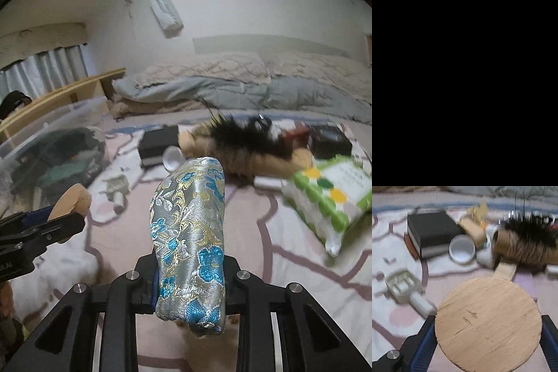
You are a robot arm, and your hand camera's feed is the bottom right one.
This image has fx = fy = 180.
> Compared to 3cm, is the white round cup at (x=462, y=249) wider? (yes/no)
Yes
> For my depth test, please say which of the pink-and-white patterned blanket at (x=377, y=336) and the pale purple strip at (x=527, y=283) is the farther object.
The pale purple strip
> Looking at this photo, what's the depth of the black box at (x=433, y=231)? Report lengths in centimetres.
Around 32.8cm
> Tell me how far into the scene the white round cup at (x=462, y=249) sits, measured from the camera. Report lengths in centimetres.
Around 34.4cm
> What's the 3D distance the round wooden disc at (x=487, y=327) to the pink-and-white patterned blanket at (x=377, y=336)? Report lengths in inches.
Around 7.3in
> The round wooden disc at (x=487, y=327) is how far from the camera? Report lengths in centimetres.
Around 10.2cm
